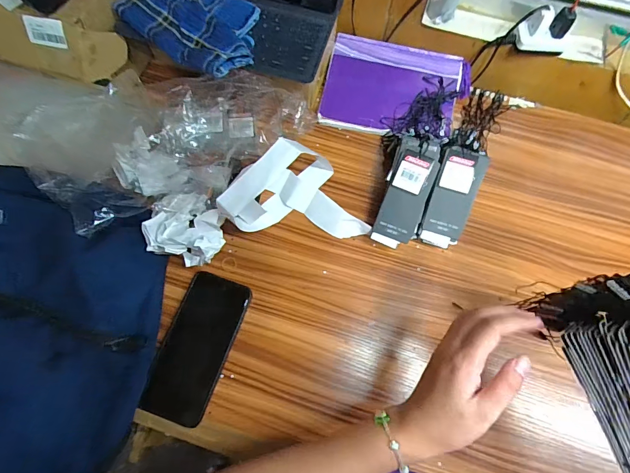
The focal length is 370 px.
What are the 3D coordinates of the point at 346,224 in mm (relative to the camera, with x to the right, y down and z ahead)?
(43, -17, 499)

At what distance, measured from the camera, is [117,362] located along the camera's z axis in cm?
40.8

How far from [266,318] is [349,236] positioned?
0.155m

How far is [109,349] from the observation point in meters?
0.399

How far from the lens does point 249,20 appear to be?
0.474 m

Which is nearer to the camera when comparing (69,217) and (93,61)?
(69,217)

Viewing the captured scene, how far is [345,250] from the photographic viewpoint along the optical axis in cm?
50.0

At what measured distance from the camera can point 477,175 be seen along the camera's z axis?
0.467 metres

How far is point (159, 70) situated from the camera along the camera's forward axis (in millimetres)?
611

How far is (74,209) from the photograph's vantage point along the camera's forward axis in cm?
41.1

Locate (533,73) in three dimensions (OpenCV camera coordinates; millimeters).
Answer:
(341, -254, 570)

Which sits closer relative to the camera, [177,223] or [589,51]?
[177,223]

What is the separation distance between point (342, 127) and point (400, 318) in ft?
0.963

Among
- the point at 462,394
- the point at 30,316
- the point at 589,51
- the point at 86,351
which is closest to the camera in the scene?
the point at 462,394

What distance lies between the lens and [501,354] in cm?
46.3

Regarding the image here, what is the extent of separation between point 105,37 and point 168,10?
0.089 metres

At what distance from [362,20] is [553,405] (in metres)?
0.597

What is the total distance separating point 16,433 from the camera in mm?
435

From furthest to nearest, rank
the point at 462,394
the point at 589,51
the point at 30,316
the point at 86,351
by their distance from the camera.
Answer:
1. the point at 589,51
2. the point at 30,316
3. the point at 86,351
4. the point at 462,394

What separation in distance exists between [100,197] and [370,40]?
1.511ft

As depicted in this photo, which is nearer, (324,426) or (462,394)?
(462,394)

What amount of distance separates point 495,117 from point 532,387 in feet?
1.298

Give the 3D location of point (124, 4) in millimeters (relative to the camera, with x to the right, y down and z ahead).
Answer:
(-245, -298, 469)
